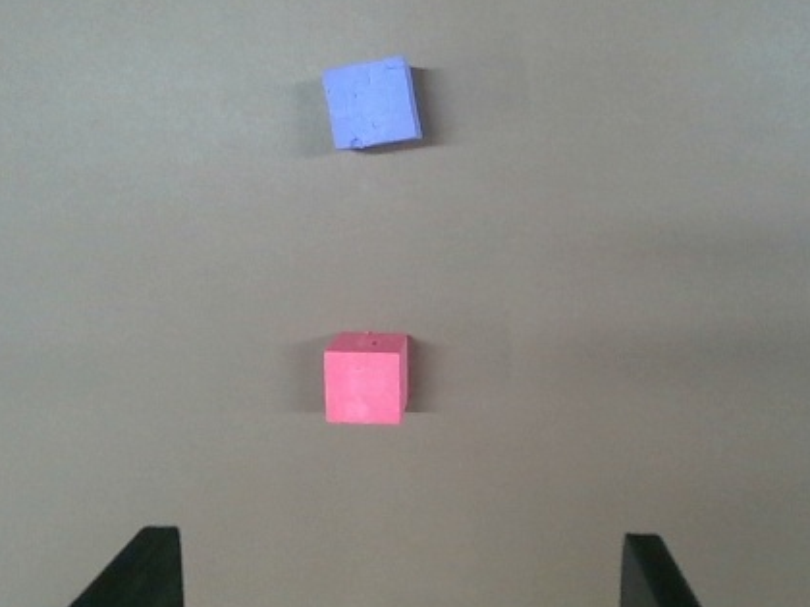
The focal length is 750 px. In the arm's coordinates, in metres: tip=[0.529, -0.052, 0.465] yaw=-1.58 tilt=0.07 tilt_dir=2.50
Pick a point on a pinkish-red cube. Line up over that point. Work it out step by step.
Pinkish-red cube: at (363, 363)
Going straight down, the gripper lands at: (460, 287)
Offset right in the image: about -0.076 m
Offset up in the image: about -0.053 m
Image right, in the arm's axes = (cos(yaw), sin(yaw)) = (cos(-1.58), sin(-1.58)) = (-0.009, -1.000)
Image up, in the arm's axes = (-sin(yaw), cos(yaw)) = (1.000, -0.009)
Move = offset right * image right + offset up * image up = -0.076 * (-0.009, -1.000) + (-0.053) * (1.000, -0.009) = (-0.052, 0.076) m
Target = tip + move = (0.529, -0.052) + (-0.052, 0.076) = (0.477, 0.024) m
Distance to move = sqrt((-0.052)^2 + 0.076^2) = 0.092 m
Lined up to begin with (within 0.02 m)? 0.092 >= 0.02, so no
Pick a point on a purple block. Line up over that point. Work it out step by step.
Purple block: at (373, 106)
Going straight down, the gripper lands at: (460, 287)
Offset right in the image: about -0.060 m
Offset up in the image: about 0.142 m
Image right, in the arm's axes = (cos(yaw), sin(yaw)) = (cos(-1.58), sin(-1.58)) = (-0.009, -1.000)
Image up, in the arm's axes = (-sin(yaw), cos(yaw)) = (1.000, -0.009)
Move = offset right * image right + offset up * image up = -0.060 * (-0.009, -1.000) + 0.142 * (1.000, -0.009) = (0.143, 0.059) m
Target = tip + move = (0.529, -0.052) + (0.143, 0.059) = (0.672, 0.007) m
Distance to move = sqrt(0.143^2 + 0.059^2) = 0.155 m
Lined up to begin with (within 0.02 m)? 0.155 >= 0.02, so no
